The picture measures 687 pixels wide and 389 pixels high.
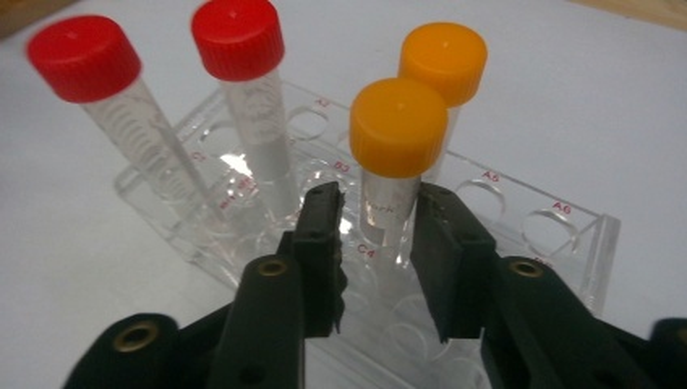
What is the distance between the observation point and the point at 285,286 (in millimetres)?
65

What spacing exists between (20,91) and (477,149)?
323mm

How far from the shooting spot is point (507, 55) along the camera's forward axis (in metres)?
0.270

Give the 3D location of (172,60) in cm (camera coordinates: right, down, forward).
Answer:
(-13.1, -10.3, 27.1)

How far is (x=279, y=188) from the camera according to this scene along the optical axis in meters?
0.128

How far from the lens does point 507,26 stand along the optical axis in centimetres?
29.0

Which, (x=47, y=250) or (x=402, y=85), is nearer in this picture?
(x=402, y=85)

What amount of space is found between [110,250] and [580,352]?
0.209 m

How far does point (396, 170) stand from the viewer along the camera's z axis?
7.4 cm

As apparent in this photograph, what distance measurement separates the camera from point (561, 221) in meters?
0.112

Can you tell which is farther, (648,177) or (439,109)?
(648,177)

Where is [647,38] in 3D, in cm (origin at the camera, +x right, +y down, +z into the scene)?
(24.3, -12.4, 28.0)

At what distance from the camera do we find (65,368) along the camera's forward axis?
157 mm

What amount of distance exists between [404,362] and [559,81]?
227 mm

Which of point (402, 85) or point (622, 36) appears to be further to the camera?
point (622, 36)

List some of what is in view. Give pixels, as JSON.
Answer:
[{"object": "clear rack", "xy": [567, 243]}]

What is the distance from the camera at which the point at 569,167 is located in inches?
8.37

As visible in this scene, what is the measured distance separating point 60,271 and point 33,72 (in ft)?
0.591
